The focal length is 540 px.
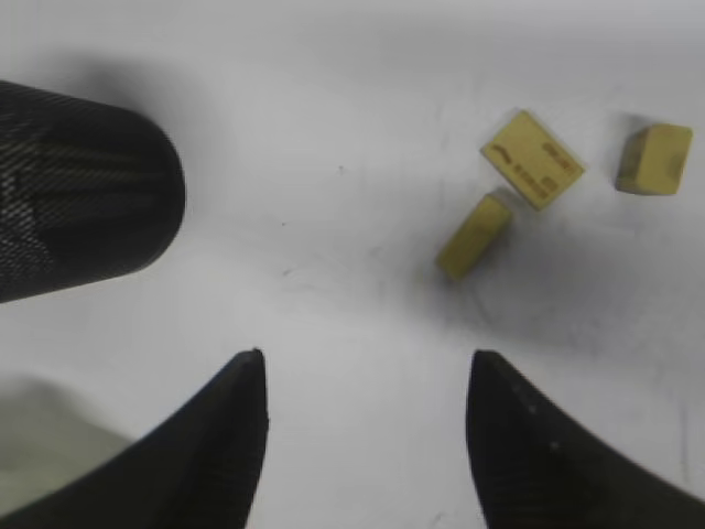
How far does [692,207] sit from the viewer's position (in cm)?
19.6

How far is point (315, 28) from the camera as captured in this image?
22.6cm

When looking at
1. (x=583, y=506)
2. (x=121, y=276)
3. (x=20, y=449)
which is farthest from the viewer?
(x=20, y=449)

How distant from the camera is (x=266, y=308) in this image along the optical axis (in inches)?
9.44

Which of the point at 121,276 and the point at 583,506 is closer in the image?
the point at 583,506

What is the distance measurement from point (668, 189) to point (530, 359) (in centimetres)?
8.1

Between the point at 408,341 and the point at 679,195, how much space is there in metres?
0.11

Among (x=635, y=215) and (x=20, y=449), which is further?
(x=20, y=449)

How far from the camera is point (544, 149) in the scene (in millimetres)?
194

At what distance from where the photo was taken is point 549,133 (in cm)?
19.5

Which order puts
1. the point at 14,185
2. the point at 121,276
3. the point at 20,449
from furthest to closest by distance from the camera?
the point at 20,449, the point at 121,276, the point at 14,185

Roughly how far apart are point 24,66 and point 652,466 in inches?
12.79

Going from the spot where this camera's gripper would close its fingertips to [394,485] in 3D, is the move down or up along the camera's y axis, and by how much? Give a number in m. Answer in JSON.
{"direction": "down", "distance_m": 0.067}

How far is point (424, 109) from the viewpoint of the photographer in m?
0.22

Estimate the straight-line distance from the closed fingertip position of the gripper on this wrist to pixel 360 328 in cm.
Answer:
11.0

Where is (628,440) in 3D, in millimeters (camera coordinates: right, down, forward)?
(104, 74, 207)

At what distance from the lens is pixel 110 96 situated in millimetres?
252

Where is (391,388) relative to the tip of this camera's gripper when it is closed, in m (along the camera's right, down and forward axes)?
(0.014, 0.025, 0.108)

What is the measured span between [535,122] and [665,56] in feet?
0.17

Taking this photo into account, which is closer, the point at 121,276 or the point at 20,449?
the point at 121,276

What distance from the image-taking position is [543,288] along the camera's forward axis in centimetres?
21.1

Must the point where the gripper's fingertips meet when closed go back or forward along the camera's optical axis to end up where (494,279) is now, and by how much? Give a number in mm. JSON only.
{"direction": "forward", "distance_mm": 95}

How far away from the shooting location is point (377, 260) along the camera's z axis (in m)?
0.23

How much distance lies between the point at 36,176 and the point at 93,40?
114mm

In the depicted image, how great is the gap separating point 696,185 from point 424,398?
0.424 ft

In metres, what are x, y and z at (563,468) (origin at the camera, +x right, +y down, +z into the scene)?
(0.029, 0.031, 0.075)

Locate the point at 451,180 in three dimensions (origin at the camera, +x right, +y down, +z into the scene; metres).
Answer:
(0.039, -0.025, 0.216)
